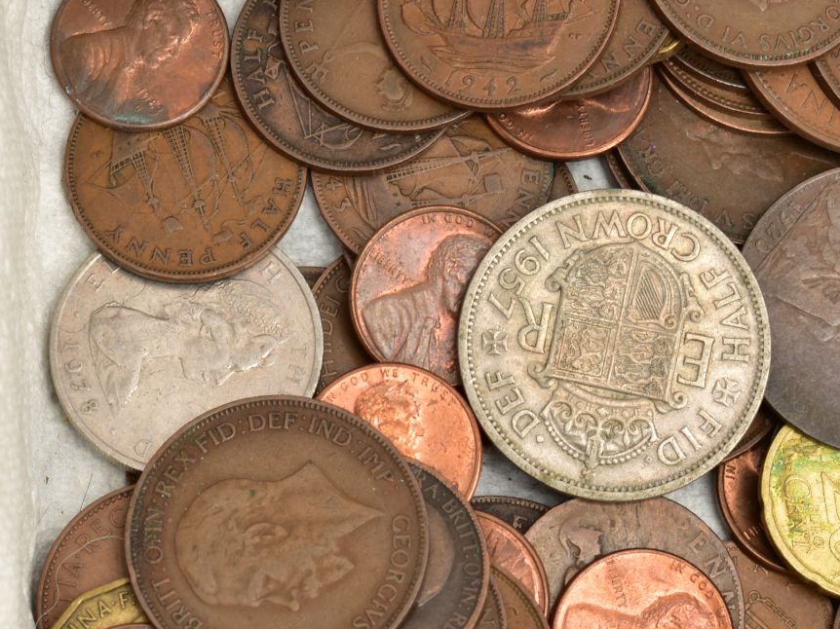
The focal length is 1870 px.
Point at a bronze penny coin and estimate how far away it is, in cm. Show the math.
Pixel: (277, 540)
Edge pixels: (126, 547), (424, 533)
Apparent span = sqrt((424 - 126)^2 + (547 - 533)^2) = 298 px
Physical span: about 3.0 cm
Distance = focal length * physical span / apparent span = 1870 * 3.0 / 298 = 18.8 cm
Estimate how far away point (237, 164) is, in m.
0.206
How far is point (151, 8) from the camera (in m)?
0.207
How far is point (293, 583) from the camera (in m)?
0.189
